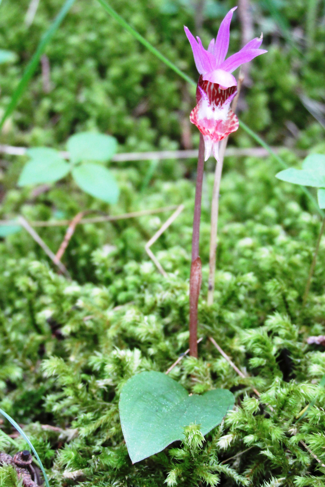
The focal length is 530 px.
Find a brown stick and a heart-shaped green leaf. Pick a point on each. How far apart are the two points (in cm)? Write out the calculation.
Brown stick: pixel (217, 204), depth ~ 22.4 cm
Heart-shaped green leaf: pixel (165, 412), depth ~ 19.4 cm
Difference across the image ~ 8.1 cm
Depth difference = 22.4 - 19.4 = 3.0 cm
Distance = sqrt(difference across the image**2 + depth difference**2) = sqrt(8.1**2 + 3.0**2) = 8.6 cm
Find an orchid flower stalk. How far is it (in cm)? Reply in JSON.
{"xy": [213, 111], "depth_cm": 18.6}
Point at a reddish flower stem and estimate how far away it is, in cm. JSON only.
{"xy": [195, 254], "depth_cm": 20.4}
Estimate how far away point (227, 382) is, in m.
0.226
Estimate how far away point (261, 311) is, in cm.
25.9
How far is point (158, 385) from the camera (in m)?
0.204
